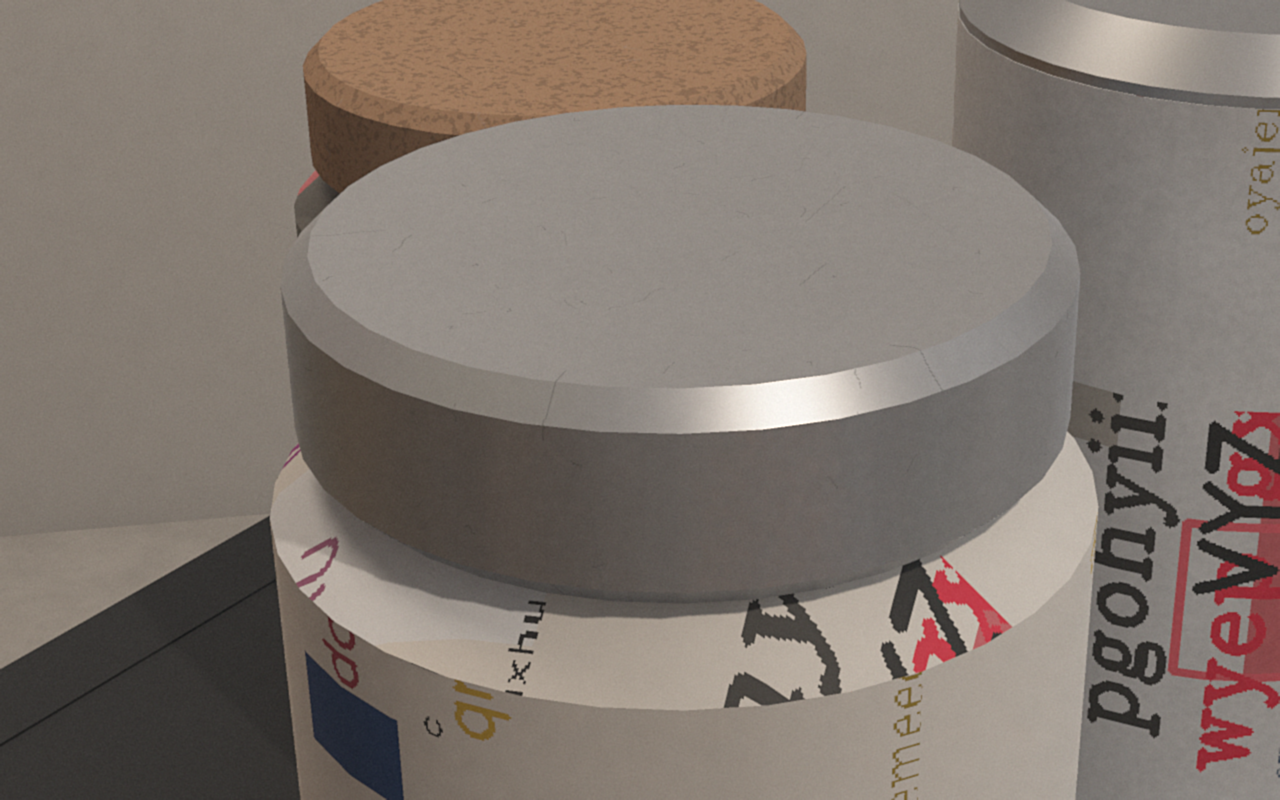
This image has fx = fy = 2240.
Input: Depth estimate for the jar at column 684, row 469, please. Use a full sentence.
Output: The jar at column 684, row 469 lies at roughly 13.4 cm from the camera.
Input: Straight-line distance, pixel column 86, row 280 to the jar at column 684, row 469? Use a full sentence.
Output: The jar at column 684, row 469 lies at a distance from pixel column 86, row 280 of about 250.9 cm.
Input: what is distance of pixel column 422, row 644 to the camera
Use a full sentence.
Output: The picture puts pixel column 422, row 644 at a depth of 14.4 cm.
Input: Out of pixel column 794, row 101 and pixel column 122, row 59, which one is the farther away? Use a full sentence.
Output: Between pixel column 794, row 101 and pixel column 122, row 59, the object deeper in the scene is pixel column 122, row 59.
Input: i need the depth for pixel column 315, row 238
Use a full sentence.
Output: Pixel column 315, row 238 lies at roughly 15.6 cm from the camera.
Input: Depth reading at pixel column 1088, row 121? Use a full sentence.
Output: Measured from the camera, pixel column 1088, row 121 is 18.8 cm away.
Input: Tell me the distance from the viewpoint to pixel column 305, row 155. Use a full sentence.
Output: The picture puts pixel column 305, row 155 at a depth of 252.8 cm.
